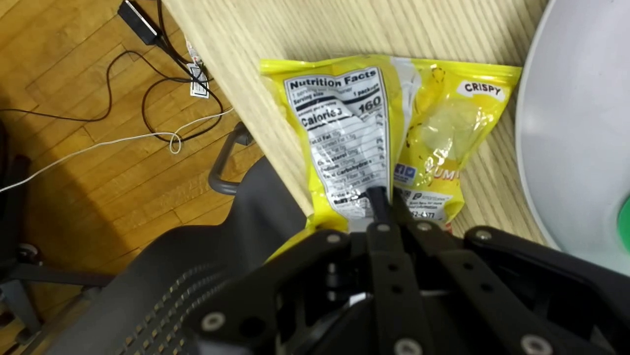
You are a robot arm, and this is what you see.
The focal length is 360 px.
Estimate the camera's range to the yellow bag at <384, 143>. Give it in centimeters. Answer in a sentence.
The yellow bag at <384, 143> sits 15.1 centimeters from the camera.
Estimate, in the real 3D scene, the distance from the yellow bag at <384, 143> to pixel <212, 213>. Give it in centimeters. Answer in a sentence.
From the yellow bag at <384, 143> to pixel <212, 213> it is 107.8 centimeters.
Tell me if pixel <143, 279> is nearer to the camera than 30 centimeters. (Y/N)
N
